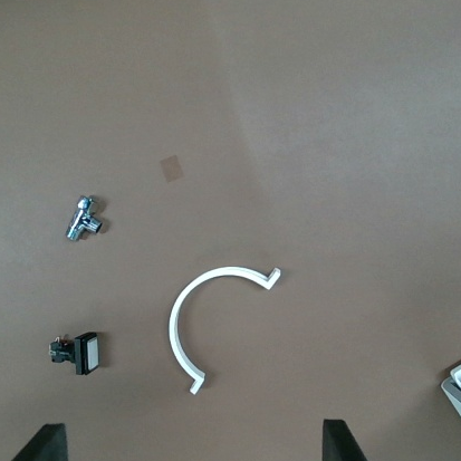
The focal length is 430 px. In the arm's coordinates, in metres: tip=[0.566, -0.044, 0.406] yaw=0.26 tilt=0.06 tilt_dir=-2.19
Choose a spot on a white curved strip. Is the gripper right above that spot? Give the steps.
White curved strip: at (232, 270)
Going straight down, the gripper lands at: (230, 275)
Offset right in the picture ≈ 0.002 m
Offset up in the picture ≈ 0.008 m
Picture right, in the arm's axes = (cos(yaw), sin(yaw)) = (cos(0.26), sin(0.26)) = (0.966, 0.257)
Picture up, in the arm's axes = (-sin(yaw), cos(yaw)) = (-0.257, 0.966)
Move = offset right × picture right + offset up × picture up = 0.002 × (0.966, 0.257) + 0.008 × (-0.257, 0.966) = (0.000, 0.008) m
Target = tip + move = (0.566, -0.044) + (0.000, 0.008) = (0.566, -0.036) m
Distance to move = √(0.000² + 0.008²) = 0.008 m
Lined up (within 0.02 m)? 0.008 < 0.02, so yes
